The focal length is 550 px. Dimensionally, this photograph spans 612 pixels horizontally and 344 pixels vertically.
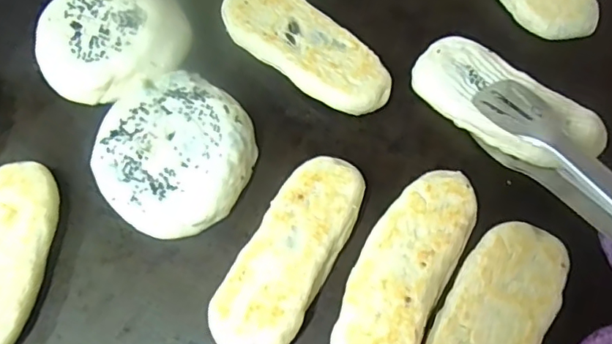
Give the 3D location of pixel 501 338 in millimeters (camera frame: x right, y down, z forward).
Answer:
(125, 107, 348)

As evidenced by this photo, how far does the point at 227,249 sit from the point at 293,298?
0.072 m

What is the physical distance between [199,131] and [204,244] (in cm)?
8.3

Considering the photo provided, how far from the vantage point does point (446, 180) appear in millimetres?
384

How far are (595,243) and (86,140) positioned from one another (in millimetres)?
385

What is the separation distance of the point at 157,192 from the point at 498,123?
248 mm

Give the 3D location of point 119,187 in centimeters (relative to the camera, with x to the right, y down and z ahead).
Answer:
(-13.2, 1.0, 39.4)

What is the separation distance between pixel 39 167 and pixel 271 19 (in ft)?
0.692

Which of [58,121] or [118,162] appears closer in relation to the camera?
[118,162]

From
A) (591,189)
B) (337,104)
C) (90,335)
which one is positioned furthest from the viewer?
(337,104)

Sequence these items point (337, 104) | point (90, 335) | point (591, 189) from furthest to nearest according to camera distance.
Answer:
point (337, 104) > point (90, 335) > point (591, 189)

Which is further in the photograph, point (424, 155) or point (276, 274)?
point (424, 155)

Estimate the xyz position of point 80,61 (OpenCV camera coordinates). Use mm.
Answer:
(-178, -87, 436)

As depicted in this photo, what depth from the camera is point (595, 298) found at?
1.219 feet

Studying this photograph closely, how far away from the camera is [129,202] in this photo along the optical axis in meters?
0.392

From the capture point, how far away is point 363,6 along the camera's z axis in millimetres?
465

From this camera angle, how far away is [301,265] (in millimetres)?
366

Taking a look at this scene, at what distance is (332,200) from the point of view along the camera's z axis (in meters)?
0.384

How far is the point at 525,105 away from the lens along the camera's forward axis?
0.397 meters

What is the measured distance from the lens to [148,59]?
44.1 cm

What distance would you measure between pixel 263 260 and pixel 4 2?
331mm

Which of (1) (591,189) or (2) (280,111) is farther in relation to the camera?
(2) (280,111)

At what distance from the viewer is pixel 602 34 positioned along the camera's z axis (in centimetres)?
44.4
